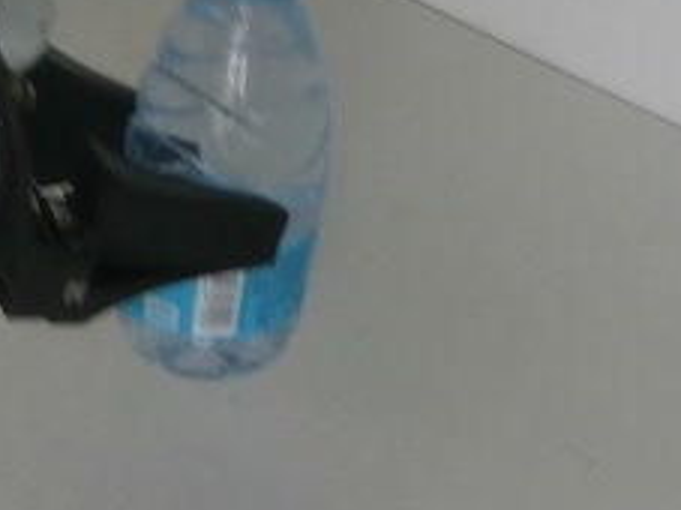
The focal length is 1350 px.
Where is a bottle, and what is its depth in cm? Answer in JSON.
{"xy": [229, 127], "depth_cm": 40.8}
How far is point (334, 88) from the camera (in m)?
0.702
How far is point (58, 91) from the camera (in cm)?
42.5
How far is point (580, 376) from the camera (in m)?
0.575
